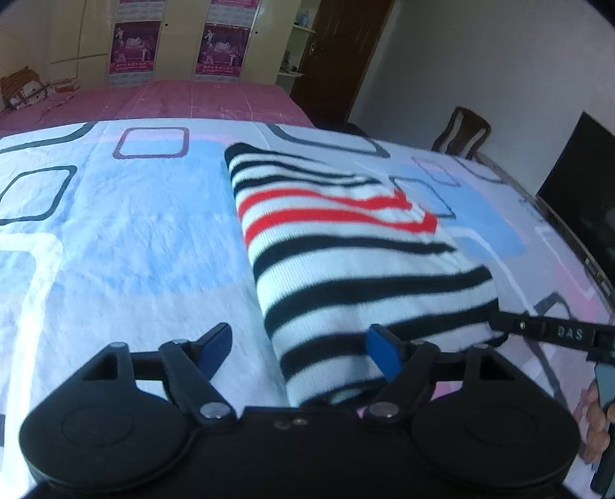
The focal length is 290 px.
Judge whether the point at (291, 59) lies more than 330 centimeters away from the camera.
no
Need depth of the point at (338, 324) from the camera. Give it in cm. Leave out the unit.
16.3
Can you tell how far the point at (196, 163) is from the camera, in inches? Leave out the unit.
12.7
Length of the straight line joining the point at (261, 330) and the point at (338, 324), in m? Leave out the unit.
0.057
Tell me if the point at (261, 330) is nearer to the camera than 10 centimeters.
no
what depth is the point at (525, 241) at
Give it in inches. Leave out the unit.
18.9
